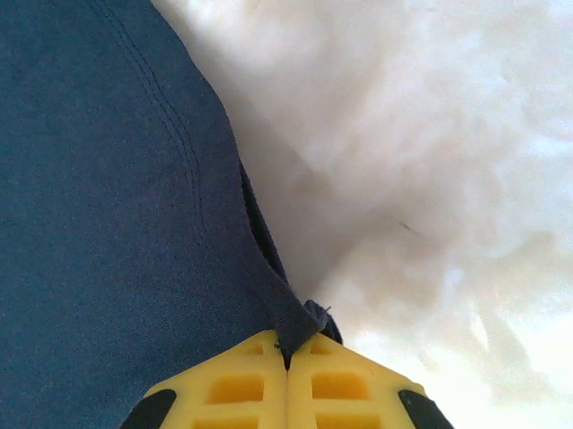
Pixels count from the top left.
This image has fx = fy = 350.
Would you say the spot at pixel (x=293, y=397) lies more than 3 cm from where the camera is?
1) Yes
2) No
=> 1)
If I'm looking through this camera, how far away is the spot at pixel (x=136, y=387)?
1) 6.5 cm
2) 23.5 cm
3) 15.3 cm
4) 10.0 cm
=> 3)
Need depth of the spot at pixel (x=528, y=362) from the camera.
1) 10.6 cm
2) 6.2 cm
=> 1)
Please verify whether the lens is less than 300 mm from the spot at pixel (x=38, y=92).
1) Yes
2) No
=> 1)
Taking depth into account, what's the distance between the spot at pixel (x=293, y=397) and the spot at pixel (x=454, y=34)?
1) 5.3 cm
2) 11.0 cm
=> 2)
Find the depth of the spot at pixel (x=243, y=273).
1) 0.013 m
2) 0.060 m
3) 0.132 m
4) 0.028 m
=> 3)
